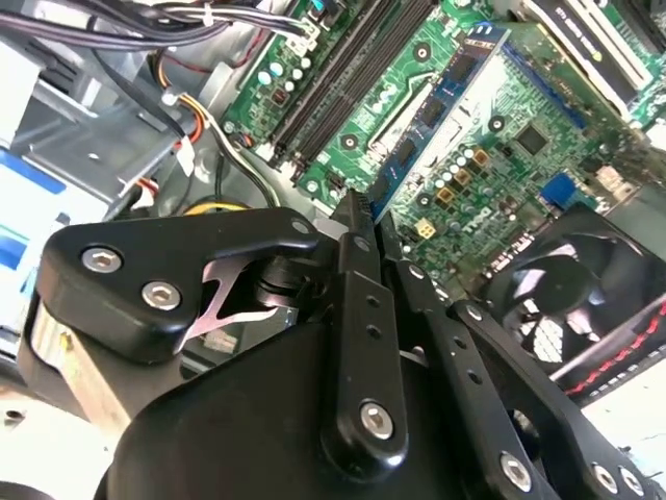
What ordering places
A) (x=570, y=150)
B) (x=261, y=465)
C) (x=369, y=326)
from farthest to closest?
(x=570, y=150)
(x=369, y=326)
(x=261, y=465)

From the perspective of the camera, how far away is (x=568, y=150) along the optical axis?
30.5cm

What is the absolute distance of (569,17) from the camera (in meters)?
0.199

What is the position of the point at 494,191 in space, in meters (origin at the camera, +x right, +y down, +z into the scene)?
(0.126, -0.043, 0.319)

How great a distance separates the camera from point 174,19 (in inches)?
7.99

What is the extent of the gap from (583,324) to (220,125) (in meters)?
0.257

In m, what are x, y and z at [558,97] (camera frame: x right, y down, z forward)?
(0.152, -0.100, 0.273)

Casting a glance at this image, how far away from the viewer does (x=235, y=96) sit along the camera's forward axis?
0.285 m

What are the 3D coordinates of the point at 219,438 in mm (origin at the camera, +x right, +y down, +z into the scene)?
(-16, 28, 59)

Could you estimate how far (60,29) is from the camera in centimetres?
17.6

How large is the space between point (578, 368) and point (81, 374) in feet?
0.748

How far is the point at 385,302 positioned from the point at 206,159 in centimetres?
24.8

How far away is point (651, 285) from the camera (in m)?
0.201

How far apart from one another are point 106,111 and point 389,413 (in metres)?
0.208

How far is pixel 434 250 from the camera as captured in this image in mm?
344

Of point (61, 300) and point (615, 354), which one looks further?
point (615, 354)

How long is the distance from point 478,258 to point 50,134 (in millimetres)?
307

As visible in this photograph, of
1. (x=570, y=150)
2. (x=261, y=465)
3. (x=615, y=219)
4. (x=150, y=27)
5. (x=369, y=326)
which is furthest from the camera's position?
(x=570, y=150)

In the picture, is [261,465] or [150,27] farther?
[150,27]

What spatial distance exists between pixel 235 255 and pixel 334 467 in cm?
5.1

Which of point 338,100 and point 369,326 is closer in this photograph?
point 369,326

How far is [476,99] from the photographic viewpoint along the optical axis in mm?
284

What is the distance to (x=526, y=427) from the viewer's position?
3.84 inches
